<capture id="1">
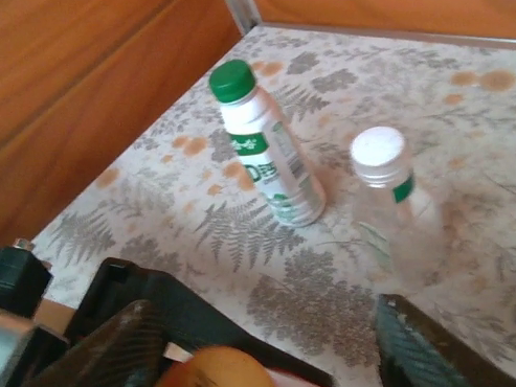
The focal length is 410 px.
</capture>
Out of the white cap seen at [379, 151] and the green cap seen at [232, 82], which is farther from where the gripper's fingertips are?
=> green cap
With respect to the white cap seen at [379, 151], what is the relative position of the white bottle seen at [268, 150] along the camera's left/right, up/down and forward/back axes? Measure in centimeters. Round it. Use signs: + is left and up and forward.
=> [7, 1, 10]
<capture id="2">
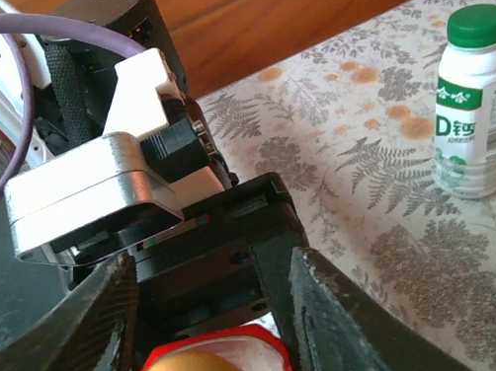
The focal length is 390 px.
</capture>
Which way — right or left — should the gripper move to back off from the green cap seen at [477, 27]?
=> left
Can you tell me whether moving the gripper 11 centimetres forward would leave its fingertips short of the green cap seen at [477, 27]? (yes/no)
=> yes
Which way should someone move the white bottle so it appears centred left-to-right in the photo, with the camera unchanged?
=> left
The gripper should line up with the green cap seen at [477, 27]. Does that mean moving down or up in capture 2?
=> up
